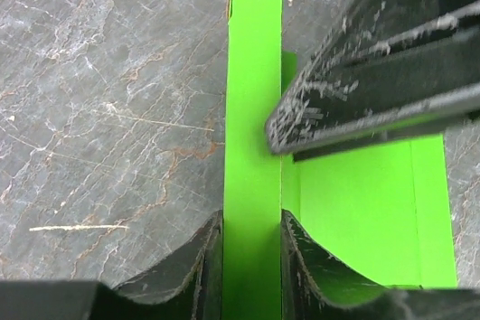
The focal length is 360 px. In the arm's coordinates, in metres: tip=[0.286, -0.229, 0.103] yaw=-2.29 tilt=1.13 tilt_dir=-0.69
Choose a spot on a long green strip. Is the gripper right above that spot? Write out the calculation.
Long green strip: at (252, 207)
Spot straight below the gripper: (251, 220)
Error right in the image ≈ 0.002 m
Error up in the image ≈ 0.002 m
Image right, in the arm's axes = (cos(yaw), sin(yaw)) = (cos(-2.29), sin(-2.29)) = (-0.659, -0.752)
Image up, in the arm's axes = (-sin(yaw), cos(yaw)) = (0.752, -0.659)
Move = error right × image right + error up × image up = 0.002 × (-0.659, -0.752) + 0.002 × (0.752, -0.659) = (0.000, -0.003) m
Goal = tip + move = (0.286, -0.229) + (0.000, -0.003) = (0.286, -0.232) m
Length of the move = √(0.000² + (-0.003)²) = 0.003 m
Lined up (within 0.02 m)? 0.003 < 0.02, so yes
